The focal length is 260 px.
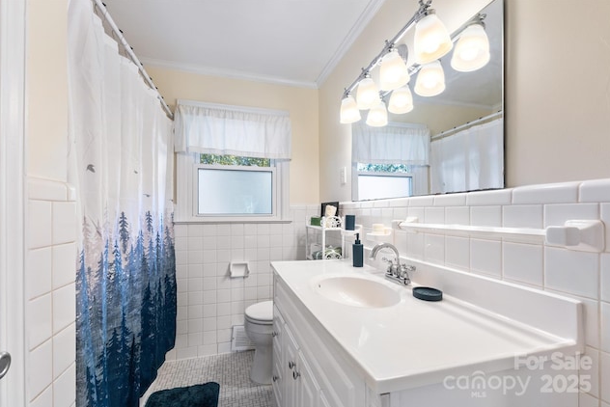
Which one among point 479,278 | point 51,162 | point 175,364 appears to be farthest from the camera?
point 175,364

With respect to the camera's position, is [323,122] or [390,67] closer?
[390,67]

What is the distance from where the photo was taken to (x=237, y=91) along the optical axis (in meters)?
2.23

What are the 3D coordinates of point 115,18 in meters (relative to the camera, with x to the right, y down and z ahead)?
(-1.20, -1.17, 1.60)

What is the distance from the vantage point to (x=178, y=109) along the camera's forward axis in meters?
2.06

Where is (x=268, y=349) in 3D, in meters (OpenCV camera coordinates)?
(-0.25, 1.02, 1.78)

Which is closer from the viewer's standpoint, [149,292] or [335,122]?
[149,292]

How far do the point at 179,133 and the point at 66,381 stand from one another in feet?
5.77

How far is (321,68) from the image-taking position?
85.5 inches

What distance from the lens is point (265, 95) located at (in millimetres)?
2300

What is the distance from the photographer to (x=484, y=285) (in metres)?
0.81

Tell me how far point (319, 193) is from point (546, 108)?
179cm

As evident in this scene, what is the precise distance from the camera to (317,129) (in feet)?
7.98

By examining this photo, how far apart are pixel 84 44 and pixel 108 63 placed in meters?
0.21

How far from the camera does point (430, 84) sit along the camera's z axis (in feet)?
3.51

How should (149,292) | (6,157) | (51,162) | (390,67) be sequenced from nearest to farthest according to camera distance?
(6,157) → (51,162) → (390,67) → (149,292)

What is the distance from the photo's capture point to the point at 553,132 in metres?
0.69

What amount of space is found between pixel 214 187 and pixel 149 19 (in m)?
1.21

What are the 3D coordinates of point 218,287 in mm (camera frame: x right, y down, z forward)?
(-726, 707, 2144)

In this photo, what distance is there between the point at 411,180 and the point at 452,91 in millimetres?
398

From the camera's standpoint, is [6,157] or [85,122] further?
[85,122]

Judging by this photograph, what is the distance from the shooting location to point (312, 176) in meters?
2.41

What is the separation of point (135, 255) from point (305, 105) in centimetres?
183
